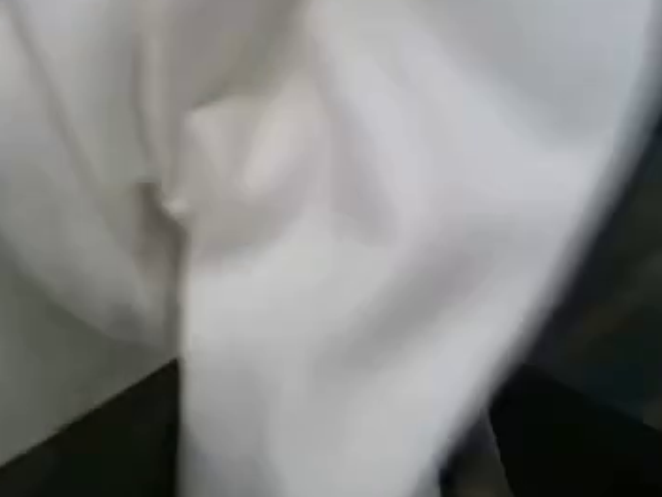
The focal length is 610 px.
Give the depth of pixel (x=46, y=400) relative to the camera.

approx. 4 inches

what depth is pixel (x=651, y=458) at

approx. 3 inches

distance from camera to pixel (x=94, y=320)?

approx. 4 inches

Compare the depth of pixel (x=593, y=492) and pixel (x=23, y=390); which is closer to the camera?

pixel (x=593, y=492)

is pixel (x=162, y=191) closer than 2 inches to the camera
(yes/no)

no

How far away does pixel (x=322, y=2) sit from the point where this was shot?

approx. 4 inches

Measure the straight-line distance from pixel (x=46, y=400) to pixel (x=651, y=458).

approx. 4 inches

Estimate the distance that separates pixel (x=23, y=390) and pixel (x=593, y=492).

approx. 4 inches

